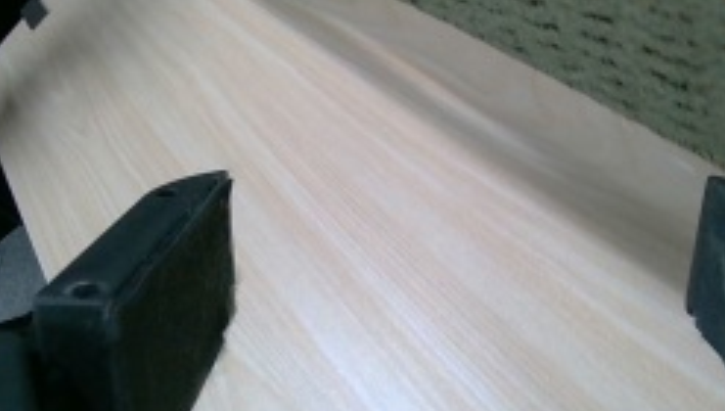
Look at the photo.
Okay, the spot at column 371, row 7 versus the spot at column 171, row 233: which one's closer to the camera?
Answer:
spot at column 171, row 233
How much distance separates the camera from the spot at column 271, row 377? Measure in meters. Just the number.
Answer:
0.269
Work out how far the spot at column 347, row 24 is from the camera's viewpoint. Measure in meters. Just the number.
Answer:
0.331
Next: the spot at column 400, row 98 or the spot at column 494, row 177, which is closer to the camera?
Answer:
spot at column 494, row 177
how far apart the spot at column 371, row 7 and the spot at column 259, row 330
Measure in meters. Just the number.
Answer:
0.170
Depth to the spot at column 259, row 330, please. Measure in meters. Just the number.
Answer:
0.283
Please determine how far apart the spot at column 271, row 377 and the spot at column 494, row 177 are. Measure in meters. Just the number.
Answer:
0.122
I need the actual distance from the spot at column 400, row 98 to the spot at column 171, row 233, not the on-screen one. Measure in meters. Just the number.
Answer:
0.219
